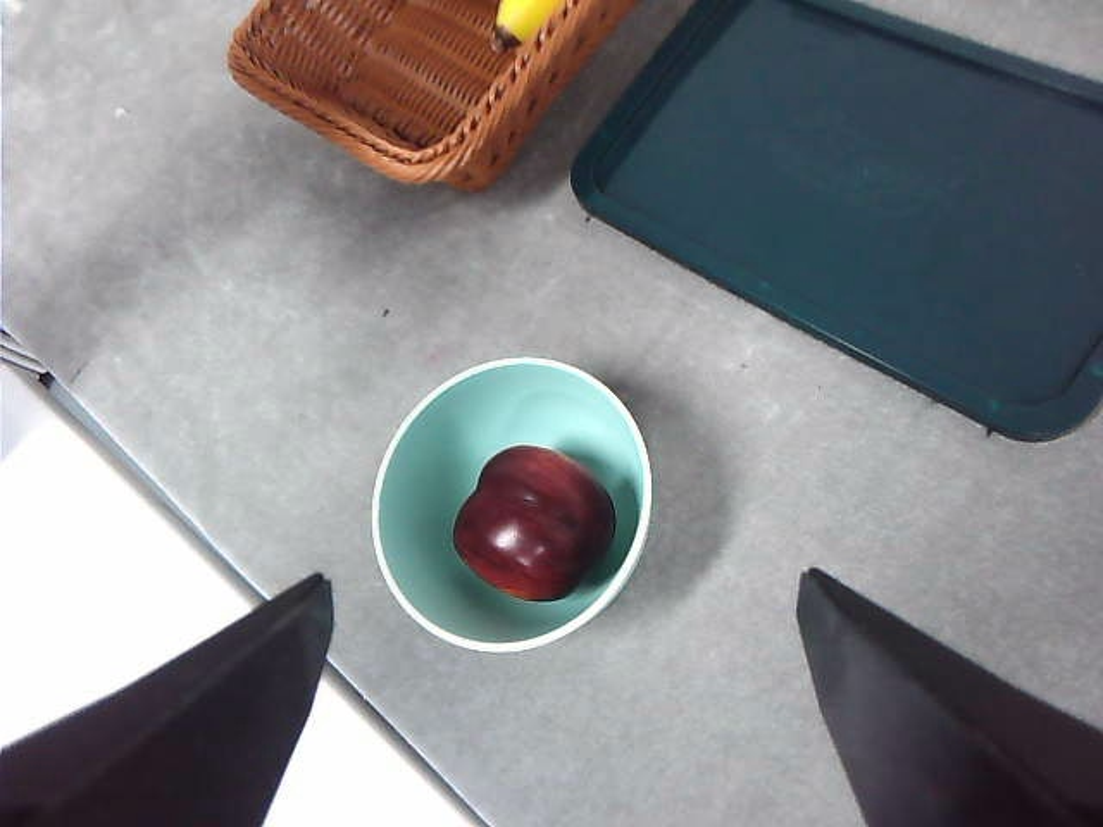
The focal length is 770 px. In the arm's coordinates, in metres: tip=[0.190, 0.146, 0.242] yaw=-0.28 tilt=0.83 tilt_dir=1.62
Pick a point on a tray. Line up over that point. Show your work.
Tray: pixel (862, 192)
Going straight down, the gripper lands at: (743, 689)
Error right in the picture ≈ 0.073 m
Error up in the picture ≈ 0.219 m
Picture right, in the arm's axes = (cos(yaw), sin(yaw)) = (cos(-0.28), sin(-0.28)) = (0.961, -0.276)
Picture up, in the arm's axes = (-sin(yaw), cos(yaw)) = (0.276, 0.961)
Move = error right × picture right + error up × picture up = 0.073 × (0.961, -0.276) + 0.219 × (0.276, 0.961) = (0.131, 0.190) m
Goal = tip + move = (0.190, 0.146) + (0.131, 0.190) = (0.321, 0.336) m
Distance to move = √(0.131² + 0.190²) = 0.231 m
Lined up before the move (within 0.02 m)? 0.231 ≥ 0.02, so no
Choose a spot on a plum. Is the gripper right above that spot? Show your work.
Plum: pixel (536, 522)
Going straight down, the gripper lands at: (743, 689)
Error right in the picture ≈ -0.067 m
Error up in the picture ≈ 0.059 m
Picture right, in the arm's axes = (cos(yaw), sin(yaw)) = (cos(-0.28), sin(-0.28)) = (0.961, -0.276)
Picture up, in the arm's axes = (-sin(yaw), cos(yaw)) = (0.276, 0.961)
Move = error right × picture right + error up × picture up = -0.067 × (0.961, -0.276) + 0.059 × (0.276, 0.961) = (-0.048, 0.075) m
Goal = tip + move = (0.190, 0.146) + (-0.048, 0.075) = (0.142, 0.221) m
Distance to move = √((-0.048)² + 0.075²) = 0.089 m
Lined up (within 0.02 m)? 0.089 ≥ 0.02, so no
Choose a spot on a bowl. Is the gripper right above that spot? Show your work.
Bowl: pixel (423, 491)
Going straight down, the gripper lands at: (743, 689)
Error right in the picture ≈ -0.127 m
Error up in the picture ≈ 0.081 m
Picture right, in the arm's axes = (cos(yaw), sin(yaw)) = (cos(-0.28), sin(-0.28)) = (0.961, -0.276)
Picture up, in the arm's axes = (-sin(yaw), cos(yaw)) = (0.276, 0.961)
Move = error right × picture right + error up × picture up = -0.127 × (0.961, -0.276) + 0.081 × (0.276, 0.961) = (-0.100, 0.113) m
Goal = tip + move = (0.190, 0.146) + (-0.100, 0.113) = (0.090, 0.259) m
Distance to move = √((-0.100)² + 0.113²) = 0.151 m
Lined up (within 0.02 m)? 0.151 ≥ 0.02, so no
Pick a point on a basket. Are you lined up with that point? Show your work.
Basket: pixel (416, 78)
Going straight down, the gripper lands at: (743, 689)
Error right in the picture ≈ -0.162 m
Error up in the picture ≈ 0.346 m
Picture right, in the arm's axes = (cos(yaw), sin(yaw)) = (cos(-0.28), sin(-0.28)) = (0.961, -0.276)
Picture up, in the arm's axes = (-sin(yaw), cos(yaw)) = (0.276, 0.961)
Move = error right × picture right + error up × picture up = -0.162 × (0.961, -0.276) + 0.346 × (0.276, 0.961) = (-0.060, 0.377) m
Goal = tip + move = (0.190, 0.146) + (-0.060, 0.377) = (0.130, 0.523) m
Distance to move = √((-0.060)² + 0.377²) = 0.382 m
Lined up (within 0.02 m)? 0.382 ≥ 0.02, so no
